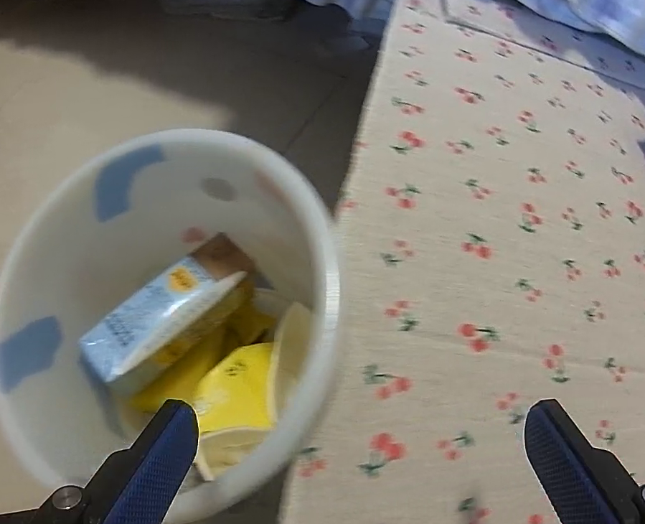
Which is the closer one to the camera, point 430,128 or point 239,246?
point 430,128

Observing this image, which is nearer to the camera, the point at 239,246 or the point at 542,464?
the point at 542,464

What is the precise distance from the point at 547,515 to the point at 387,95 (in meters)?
0.235

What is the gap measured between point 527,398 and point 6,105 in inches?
36.22

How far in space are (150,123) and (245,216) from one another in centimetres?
47.7

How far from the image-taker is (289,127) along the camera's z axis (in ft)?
2.122

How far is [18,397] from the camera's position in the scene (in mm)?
176

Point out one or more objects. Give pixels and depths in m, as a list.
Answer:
- cherry-print table (521, 303): 0.192 m
- white bin (19, 288): 0.202 m

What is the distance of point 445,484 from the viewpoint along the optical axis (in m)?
0.153

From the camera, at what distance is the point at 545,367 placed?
7.03 inches

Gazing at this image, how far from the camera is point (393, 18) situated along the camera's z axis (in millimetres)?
291

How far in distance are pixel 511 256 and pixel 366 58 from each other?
0.649 metres

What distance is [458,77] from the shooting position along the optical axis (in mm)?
263

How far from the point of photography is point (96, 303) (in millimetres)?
270

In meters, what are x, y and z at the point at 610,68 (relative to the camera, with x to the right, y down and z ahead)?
(0.240, -0.171, 0.296)

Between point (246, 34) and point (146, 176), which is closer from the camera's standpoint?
point (146, 176)

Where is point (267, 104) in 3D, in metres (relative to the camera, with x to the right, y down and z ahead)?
(-0.090, -0.247, 0.665)

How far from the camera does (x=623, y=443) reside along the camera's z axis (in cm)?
16.2
